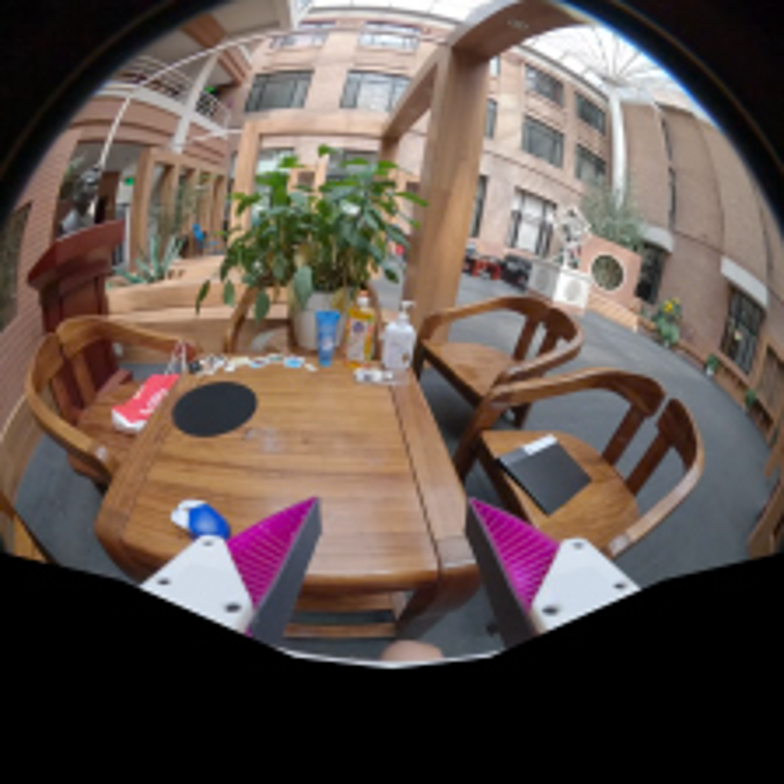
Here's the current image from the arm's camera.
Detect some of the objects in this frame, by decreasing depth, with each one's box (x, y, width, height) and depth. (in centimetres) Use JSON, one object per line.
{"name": "wooden armchair", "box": [413, 298, 171, 108], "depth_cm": 133.0}
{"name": "white pump bottle", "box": [382, 301, 34, 73], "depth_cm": 83.8}
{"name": "black laptop", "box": [497, 434, 95, 80], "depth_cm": 80.9}
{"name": "blue tube", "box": [315, 312, 25, 56], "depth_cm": 80.3}
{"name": "yellow bottle", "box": [346, 290, 28, 78], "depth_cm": 78.9}
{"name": "wooden armchair", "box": [455, 368, 249, 188], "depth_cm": 68.9}
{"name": "red and white bag", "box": [112, 343, 74, 91], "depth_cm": 68.1}
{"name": "round black mat", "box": [172, 382, 84, 56], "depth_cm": 61.7}

